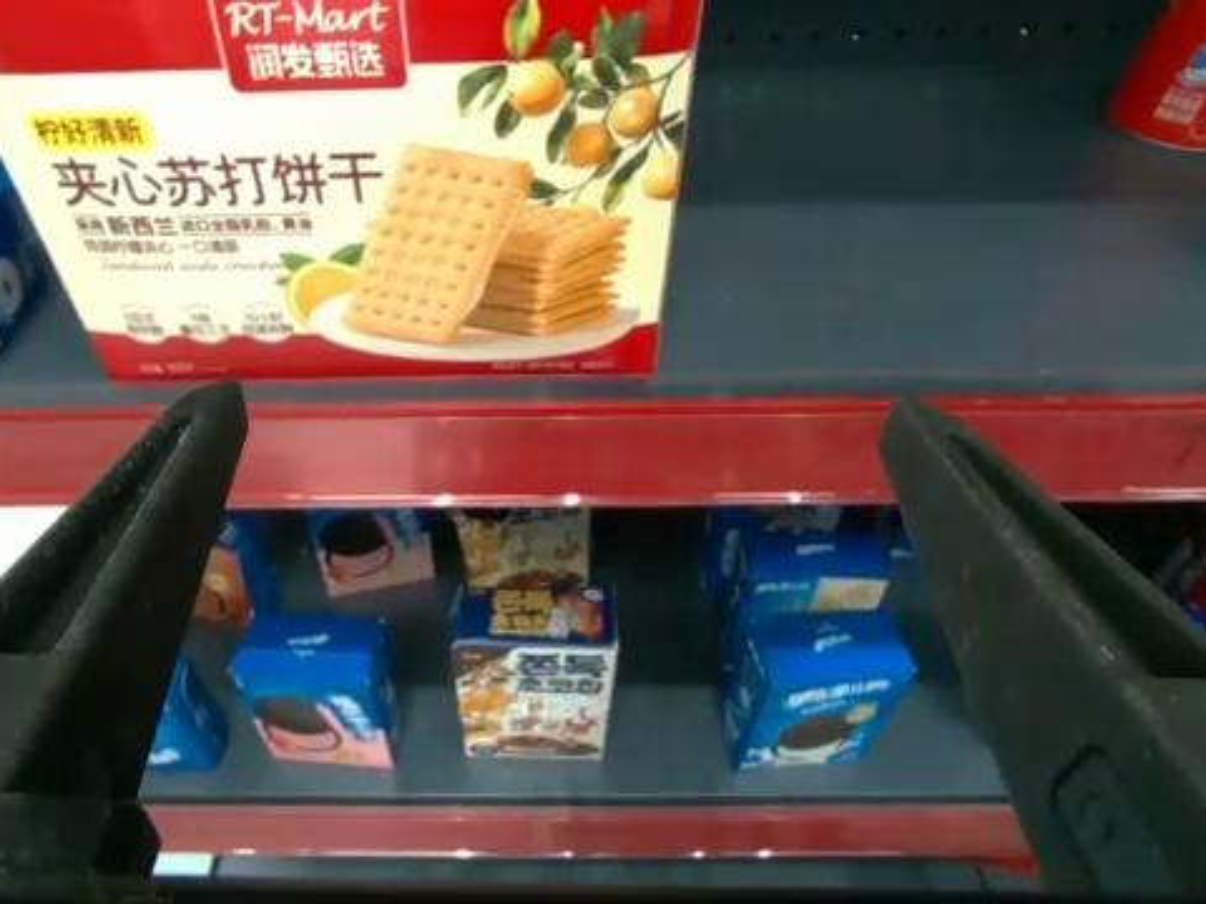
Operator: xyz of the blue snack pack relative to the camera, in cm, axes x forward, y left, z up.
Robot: (53.5, -21.6, -13.5)
